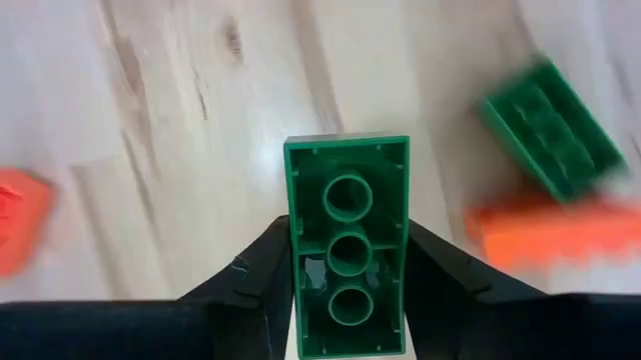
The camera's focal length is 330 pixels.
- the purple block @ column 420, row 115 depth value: not in this picture
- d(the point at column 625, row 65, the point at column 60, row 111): 339 mm
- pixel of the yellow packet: no yellow packet visible
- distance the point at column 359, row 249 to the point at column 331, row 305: 17 mm
